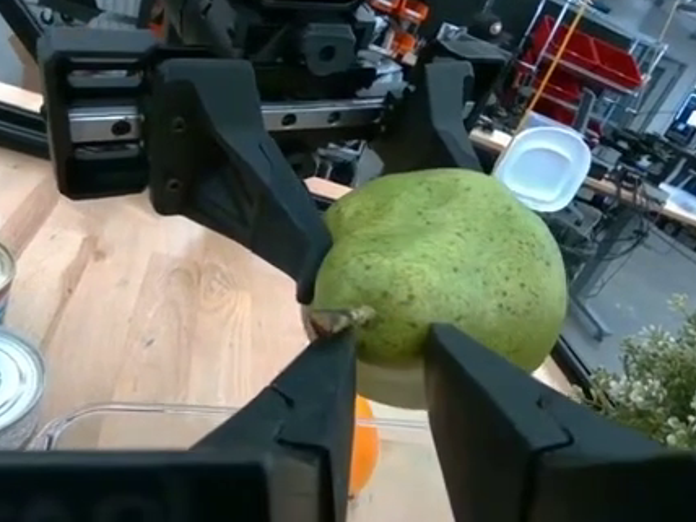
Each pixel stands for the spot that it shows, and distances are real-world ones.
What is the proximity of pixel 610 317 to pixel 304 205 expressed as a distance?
2893 mm

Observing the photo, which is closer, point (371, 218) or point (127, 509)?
point (127, 509)

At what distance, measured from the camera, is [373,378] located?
0.393ft

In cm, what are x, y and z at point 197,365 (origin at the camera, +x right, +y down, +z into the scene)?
(-10.7, 7.4, 37.3)

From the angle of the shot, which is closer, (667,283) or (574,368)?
(574,368)

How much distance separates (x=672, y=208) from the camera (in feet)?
8.073

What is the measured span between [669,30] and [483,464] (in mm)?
5556

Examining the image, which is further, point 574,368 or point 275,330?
point 574,368

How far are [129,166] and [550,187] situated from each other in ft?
7.288

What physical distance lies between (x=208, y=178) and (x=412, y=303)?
93mm

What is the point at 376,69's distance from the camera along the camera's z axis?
210 millimetres

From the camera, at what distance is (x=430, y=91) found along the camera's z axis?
7.76 inches

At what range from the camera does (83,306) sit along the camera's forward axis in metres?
0.377

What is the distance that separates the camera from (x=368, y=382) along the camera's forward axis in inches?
4.80

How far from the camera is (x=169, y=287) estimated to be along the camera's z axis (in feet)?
1.432

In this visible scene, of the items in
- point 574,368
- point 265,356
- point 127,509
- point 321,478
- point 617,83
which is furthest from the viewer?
point 617,83

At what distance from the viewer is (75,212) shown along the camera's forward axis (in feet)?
1.553

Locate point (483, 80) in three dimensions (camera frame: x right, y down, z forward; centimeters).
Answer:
(5.8, -7.7, 22.4)

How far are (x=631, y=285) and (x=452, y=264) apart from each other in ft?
11.510

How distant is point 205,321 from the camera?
1.365 feet

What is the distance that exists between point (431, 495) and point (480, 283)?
0.279 m

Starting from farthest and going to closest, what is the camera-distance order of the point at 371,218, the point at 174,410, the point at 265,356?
the point at 265,356 → the point at 174,410 → the point at 371,218

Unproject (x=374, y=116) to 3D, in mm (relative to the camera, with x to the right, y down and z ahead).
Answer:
(11, -61, 220)
